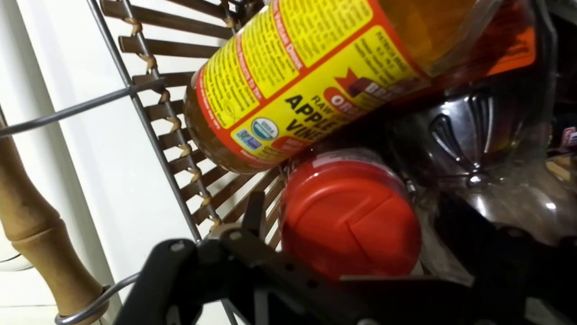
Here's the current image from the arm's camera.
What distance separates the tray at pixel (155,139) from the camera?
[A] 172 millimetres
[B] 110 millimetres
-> [A] 172 millimetres
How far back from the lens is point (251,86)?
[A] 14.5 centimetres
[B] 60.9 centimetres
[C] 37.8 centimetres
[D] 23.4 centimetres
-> [A] 14.5 centimetres
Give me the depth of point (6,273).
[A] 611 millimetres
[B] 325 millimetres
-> [B] 325 millimetres
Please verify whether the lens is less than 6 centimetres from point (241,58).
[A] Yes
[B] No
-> [B] No
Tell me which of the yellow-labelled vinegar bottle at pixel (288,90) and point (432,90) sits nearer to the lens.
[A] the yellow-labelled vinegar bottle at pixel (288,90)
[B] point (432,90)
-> [A] the yellow-labelled vinegar bottle at pixel (288,90)
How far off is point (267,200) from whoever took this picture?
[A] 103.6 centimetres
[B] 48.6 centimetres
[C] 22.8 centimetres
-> [C] 22.8 centimetres
